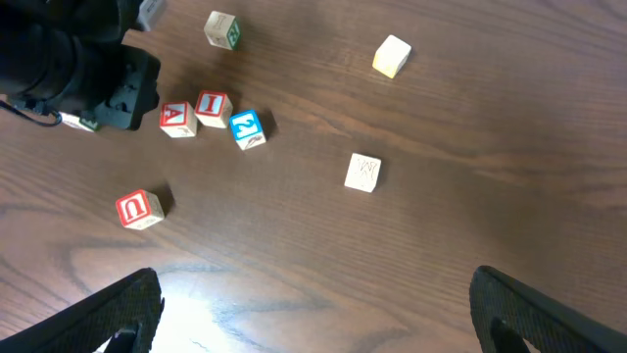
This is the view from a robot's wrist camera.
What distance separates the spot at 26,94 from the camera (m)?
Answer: approx. 0.200 m
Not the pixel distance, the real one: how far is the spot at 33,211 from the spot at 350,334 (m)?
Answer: approx. 0.372 m
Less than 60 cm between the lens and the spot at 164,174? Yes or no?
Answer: yes
